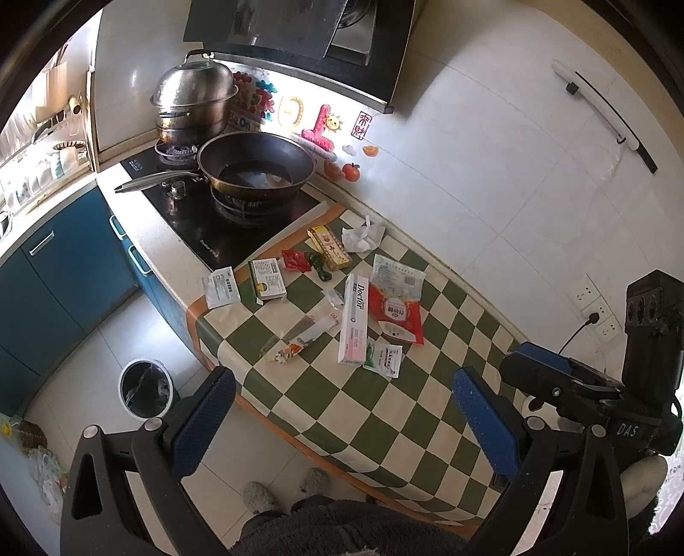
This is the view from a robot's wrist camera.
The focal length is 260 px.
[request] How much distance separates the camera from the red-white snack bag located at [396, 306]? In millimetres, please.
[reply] About 642 mm from the camera.
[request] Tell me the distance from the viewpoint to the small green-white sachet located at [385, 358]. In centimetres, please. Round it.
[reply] I'd estimate 56 cm.
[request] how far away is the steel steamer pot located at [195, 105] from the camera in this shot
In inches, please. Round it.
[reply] Depth: 21 in.
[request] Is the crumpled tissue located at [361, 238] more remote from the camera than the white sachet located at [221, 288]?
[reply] yes
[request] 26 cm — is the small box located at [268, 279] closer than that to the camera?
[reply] no
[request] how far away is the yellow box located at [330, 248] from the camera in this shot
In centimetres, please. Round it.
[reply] Somewhere near 67 cm.
